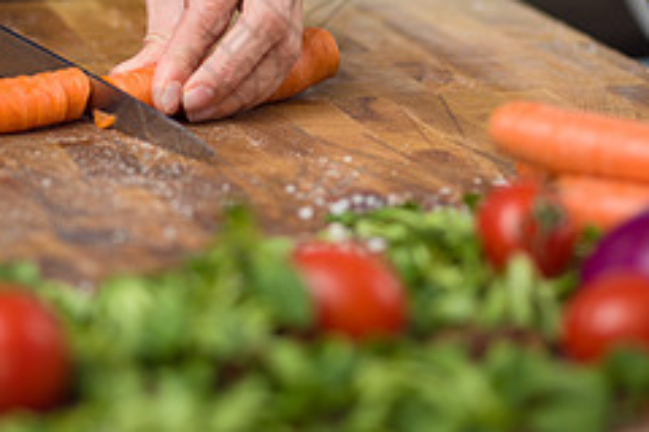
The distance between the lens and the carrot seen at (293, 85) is 0.916m.
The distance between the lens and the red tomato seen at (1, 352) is 0.646m.
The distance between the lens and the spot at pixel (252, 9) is 0.887m.
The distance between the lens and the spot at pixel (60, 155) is 0.846m.
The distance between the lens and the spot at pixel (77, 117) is 0.881m.
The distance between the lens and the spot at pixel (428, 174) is 0.835m.
